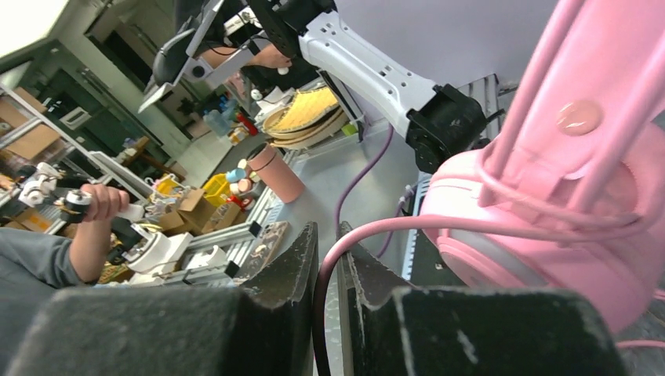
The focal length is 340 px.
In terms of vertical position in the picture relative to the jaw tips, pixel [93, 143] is further up.
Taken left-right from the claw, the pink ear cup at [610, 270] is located 11.3cm right.
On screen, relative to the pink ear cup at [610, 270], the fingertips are higher.
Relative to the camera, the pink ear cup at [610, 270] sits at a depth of 13.3cm.
